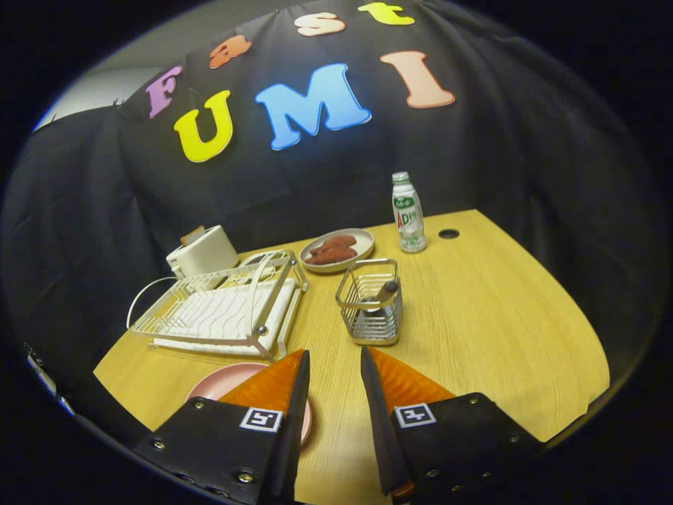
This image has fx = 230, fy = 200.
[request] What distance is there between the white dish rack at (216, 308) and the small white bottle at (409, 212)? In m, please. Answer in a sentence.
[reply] That's roughly 0.506 m.
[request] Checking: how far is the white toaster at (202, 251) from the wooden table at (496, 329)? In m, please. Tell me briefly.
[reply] ~0.717 m
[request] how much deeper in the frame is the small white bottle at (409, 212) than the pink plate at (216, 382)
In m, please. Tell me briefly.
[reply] By about 0.210 m.
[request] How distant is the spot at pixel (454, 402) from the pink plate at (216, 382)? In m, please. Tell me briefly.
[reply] 0.331 m
